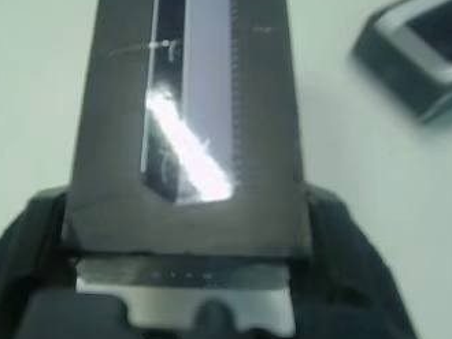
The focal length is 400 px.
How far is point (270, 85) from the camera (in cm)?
9.8
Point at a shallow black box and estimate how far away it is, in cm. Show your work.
Pixel: (188, 161)
Edges: (86, 89), (295, 92)
Apparent size = √((295 − 86)² + (92 − 89)²) = 209 px
Actual size ≈ 5.1 cm
Distance from the camera = focal length × actual size ÷ apparent size = 400 × 5.1 ÷ 209 = 9.8 cm
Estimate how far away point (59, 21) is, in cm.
19.4
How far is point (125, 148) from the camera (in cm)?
9.4
